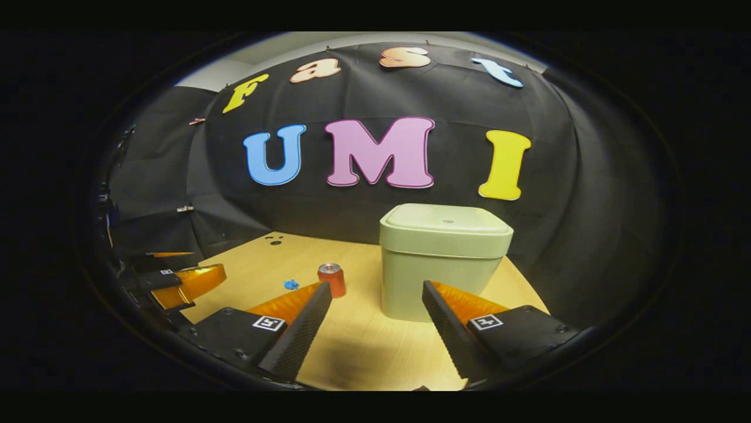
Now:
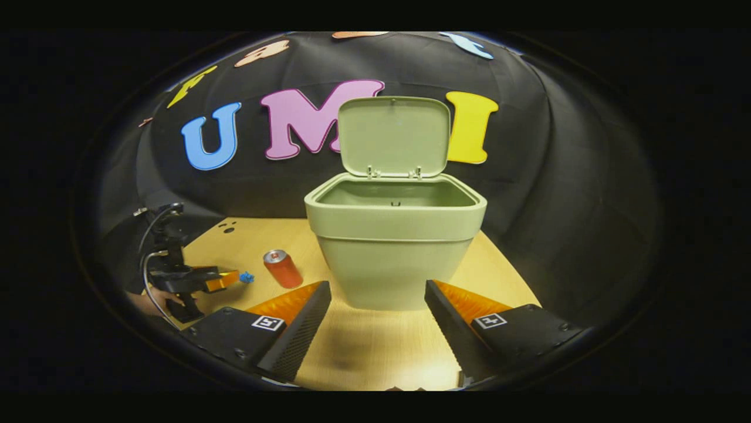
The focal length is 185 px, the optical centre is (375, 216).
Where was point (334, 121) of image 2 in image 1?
[391, 156]
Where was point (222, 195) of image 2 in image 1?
[275, 209]
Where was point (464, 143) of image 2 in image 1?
[501, 181]
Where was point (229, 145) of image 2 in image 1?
[293, 166]
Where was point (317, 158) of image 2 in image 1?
[373, 189]
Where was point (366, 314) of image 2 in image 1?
[399, 324]
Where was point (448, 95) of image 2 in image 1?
[488, 134]
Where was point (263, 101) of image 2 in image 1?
[327, 128]
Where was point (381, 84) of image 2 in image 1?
[431, 123]
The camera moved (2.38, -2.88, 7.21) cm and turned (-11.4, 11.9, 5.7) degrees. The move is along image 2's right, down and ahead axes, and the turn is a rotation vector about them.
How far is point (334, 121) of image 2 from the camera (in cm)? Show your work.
In image 1: (391, 156)
Lens distortion: too large to triangulate
Estimated depth ≈ 44.6 cm
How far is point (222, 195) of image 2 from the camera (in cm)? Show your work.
In image 1: (275, 209)
Lens distortion: too large to triangulate
Estimated depth ≈ 62.4 cm
